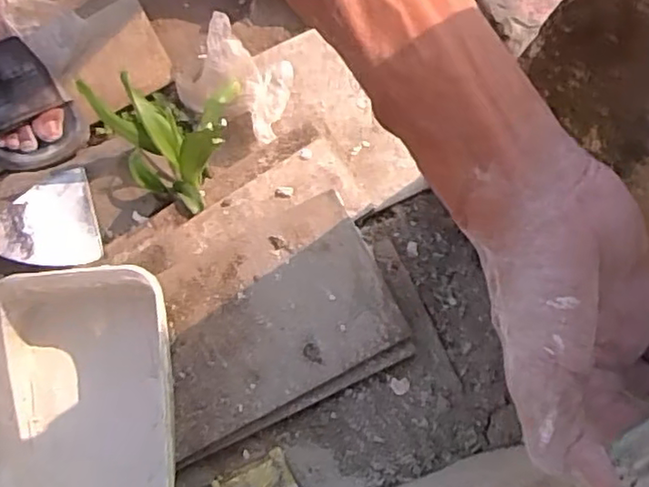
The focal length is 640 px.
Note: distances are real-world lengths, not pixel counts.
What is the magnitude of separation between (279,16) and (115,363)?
43.8 cm

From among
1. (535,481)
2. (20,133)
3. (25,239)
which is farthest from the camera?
(20,133)

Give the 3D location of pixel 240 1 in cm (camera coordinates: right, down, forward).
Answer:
(-10.3, -29.6, 76.4)

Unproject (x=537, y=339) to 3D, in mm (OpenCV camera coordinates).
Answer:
(76, 35, 236)

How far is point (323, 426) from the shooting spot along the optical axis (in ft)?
1.880

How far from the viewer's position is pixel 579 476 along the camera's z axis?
23.8 centimetres

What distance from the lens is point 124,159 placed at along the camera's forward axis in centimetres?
62.1

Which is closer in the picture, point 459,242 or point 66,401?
point 66,401

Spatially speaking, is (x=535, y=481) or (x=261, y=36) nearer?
(x=535, y=481)

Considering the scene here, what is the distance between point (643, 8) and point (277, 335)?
37.8cm

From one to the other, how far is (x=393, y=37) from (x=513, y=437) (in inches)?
16.16

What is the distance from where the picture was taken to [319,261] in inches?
22.83

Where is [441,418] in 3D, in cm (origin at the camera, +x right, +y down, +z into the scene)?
(10.2, 15.4, 57.5)

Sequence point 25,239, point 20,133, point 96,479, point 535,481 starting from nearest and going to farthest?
point 535,481, point 96,479, point 25,239, point 20,133

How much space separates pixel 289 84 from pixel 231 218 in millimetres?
189

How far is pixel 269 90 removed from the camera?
0.692 meters

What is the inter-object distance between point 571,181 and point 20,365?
0.472m

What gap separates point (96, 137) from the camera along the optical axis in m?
0.706

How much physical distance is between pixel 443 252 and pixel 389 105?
1.353 feet

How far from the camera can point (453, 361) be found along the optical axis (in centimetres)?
59.9

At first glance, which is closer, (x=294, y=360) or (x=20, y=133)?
(x=294, y=360)

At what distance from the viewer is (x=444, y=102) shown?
24.1 cm

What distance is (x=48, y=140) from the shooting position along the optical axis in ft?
2.231
